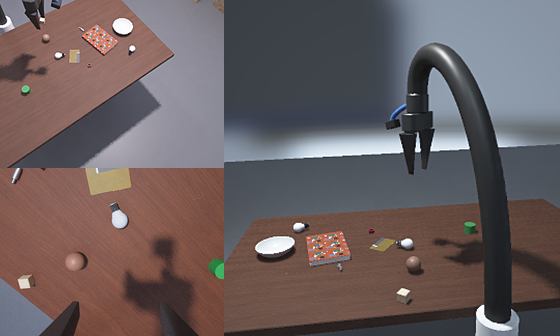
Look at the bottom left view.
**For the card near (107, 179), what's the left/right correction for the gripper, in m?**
Left by 0.025 m

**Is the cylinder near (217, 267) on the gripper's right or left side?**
Right

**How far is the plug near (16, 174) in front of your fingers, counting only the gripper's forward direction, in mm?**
Around 253 mm

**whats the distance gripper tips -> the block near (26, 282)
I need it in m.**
Around 0.335 m

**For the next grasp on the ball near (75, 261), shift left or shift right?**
Left

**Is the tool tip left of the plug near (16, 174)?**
No

